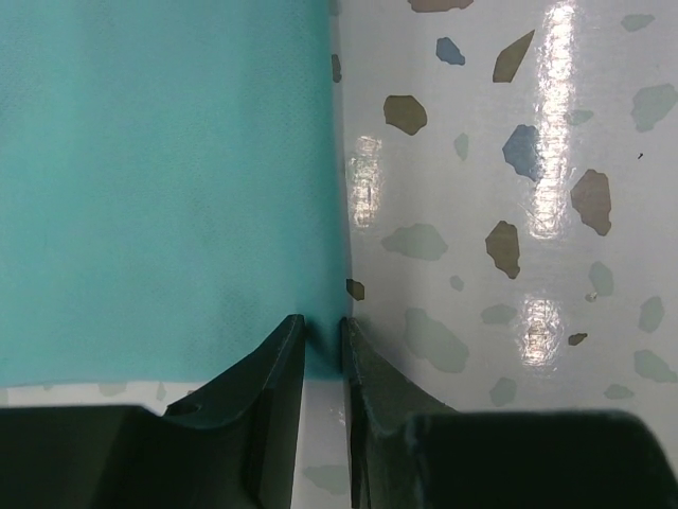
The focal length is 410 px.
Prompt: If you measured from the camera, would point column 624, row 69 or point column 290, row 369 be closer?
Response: point column 290, row 369

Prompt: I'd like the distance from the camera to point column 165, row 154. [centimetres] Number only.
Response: 15.3

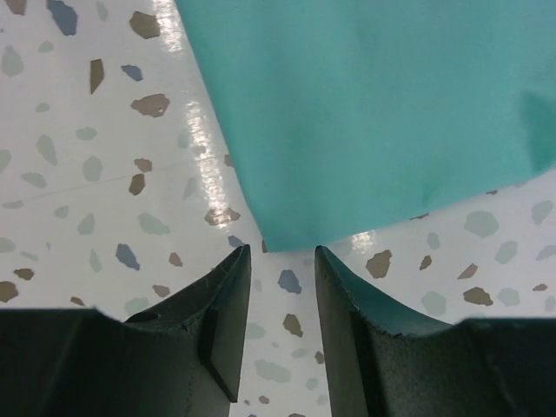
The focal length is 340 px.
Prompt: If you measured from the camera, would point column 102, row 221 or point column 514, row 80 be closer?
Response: point column 514, row 80

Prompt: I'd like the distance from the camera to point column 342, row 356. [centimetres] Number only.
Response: 7.9

